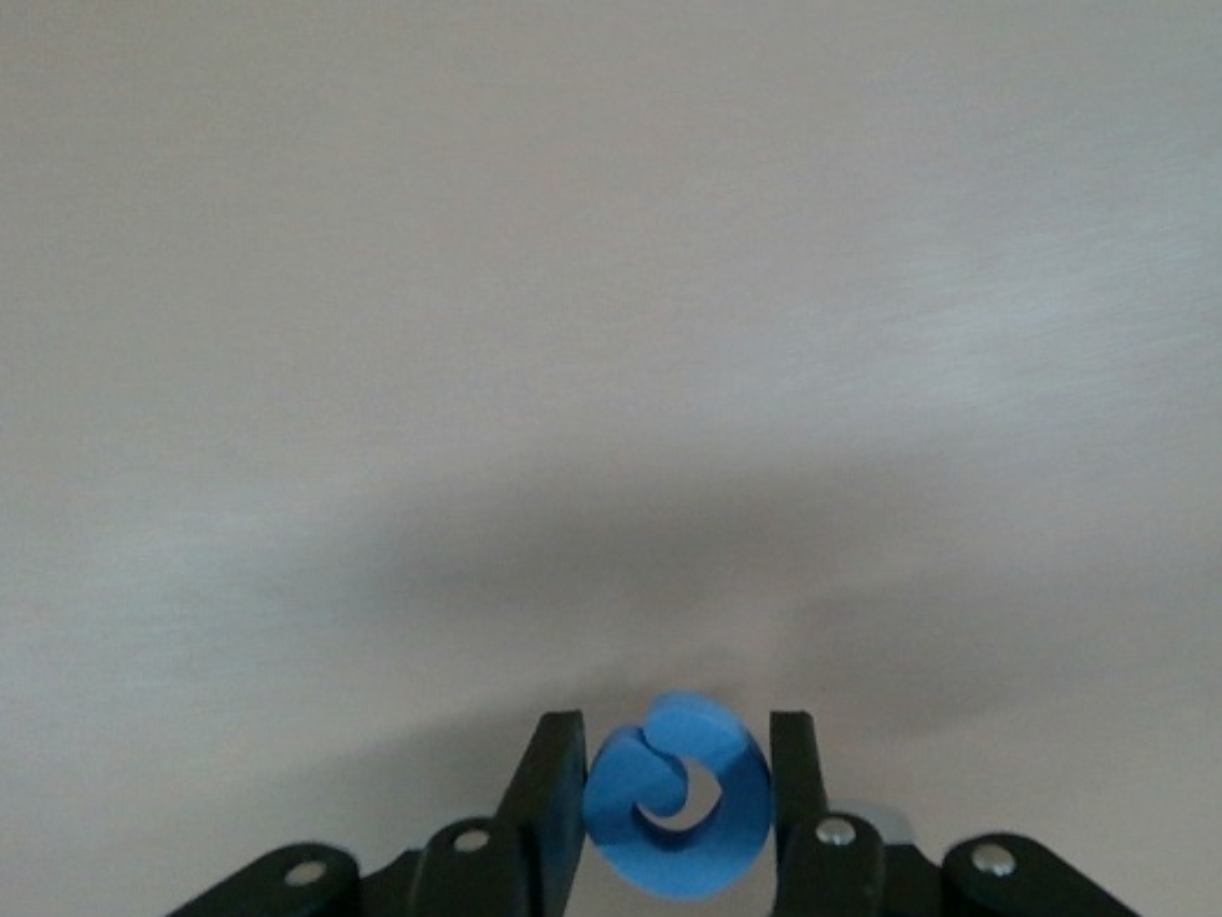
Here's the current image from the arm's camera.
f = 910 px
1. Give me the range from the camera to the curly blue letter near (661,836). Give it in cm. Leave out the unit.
14.9
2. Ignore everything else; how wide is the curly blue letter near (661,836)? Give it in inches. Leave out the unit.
1.2
